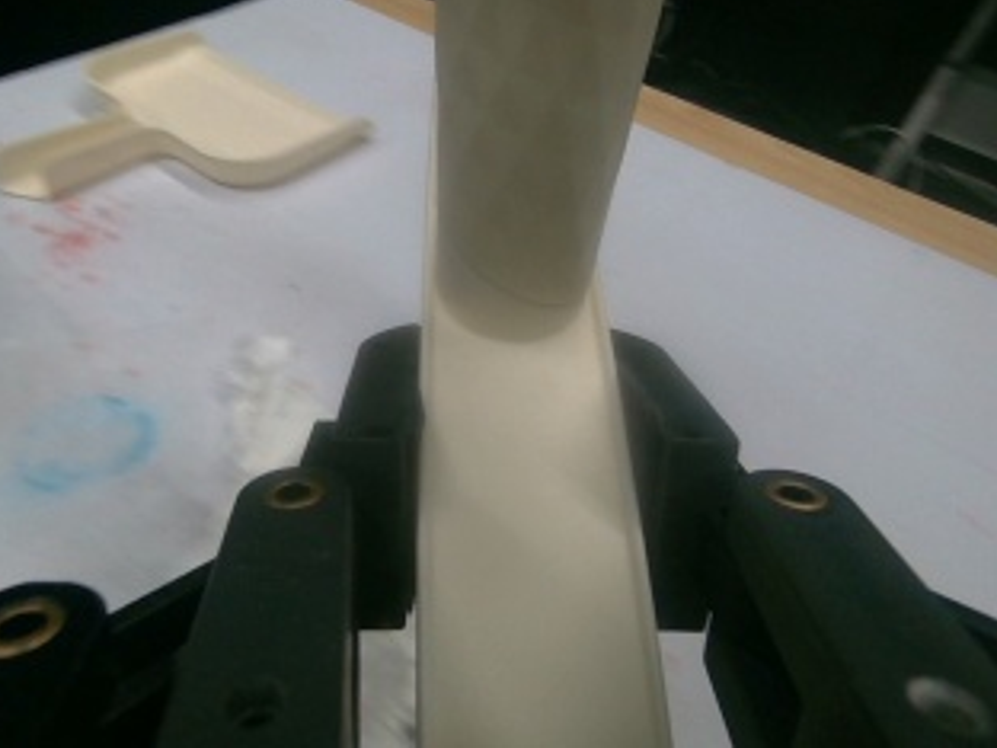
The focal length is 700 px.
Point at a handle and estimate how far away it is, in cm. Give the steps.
Location: (52, 164)
Edge pixels: (69, 129), (87, 183)
Span in the image = √((87 − 69)² + (183 − 129)²) = 57 px
Physical span ≈ 3.1 cm
Depth = focal length × physical span ÷ span in the image = 700 × 3.1 ÷ 57 = 38.1 cm
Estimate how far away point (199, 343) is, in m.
0.30
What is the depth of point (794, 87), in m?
1.57
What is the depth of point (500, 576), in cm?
7.8
